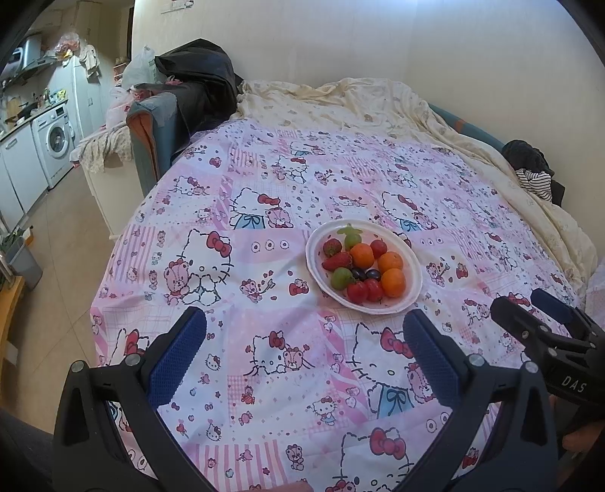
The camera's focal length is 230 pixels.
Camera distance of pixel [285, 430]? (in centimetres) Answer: 16.8 cm
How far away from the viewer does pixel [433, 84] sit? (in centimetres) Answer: 116.3 cm
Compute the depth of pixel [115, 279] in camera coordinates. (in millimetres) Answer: 252 mm
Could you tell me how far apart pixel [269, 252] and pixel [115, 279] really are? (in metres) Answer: 0.245 m
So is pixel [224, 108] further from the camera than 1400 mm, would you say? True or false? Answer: false
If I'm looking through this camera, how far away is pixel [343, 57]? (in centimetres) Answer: 125.7 cm
